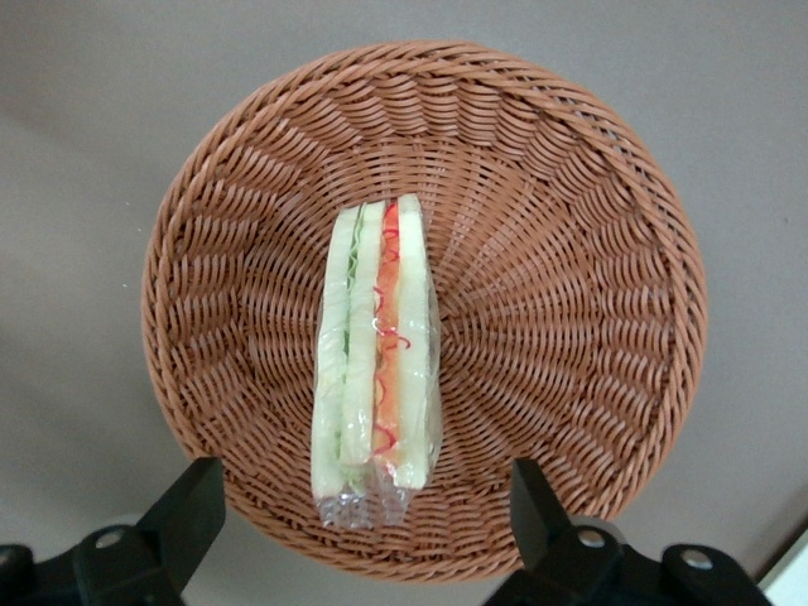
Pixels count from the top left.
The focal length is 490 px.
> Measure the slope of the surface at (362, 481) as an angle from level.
17 degrees
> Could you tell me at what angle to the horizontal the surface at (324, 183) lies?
7 degrees
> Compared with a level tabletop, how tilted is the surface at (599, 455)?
64 degrees
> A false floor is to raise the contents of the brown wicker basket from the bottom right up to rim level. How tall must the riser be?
1.8 inches
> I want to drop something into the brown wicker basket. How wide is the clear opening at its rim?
10.7 inches
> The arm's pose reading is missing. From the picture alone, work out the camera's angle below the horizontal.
76 degrees
